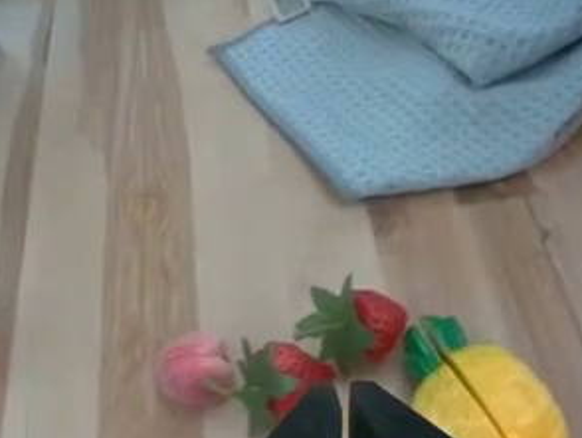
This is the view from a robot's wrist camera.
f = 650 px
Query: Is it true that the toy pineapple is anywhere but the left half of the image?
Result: Yes
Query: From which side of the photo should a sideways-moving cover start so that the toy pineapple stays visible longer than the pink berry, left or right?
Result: Left
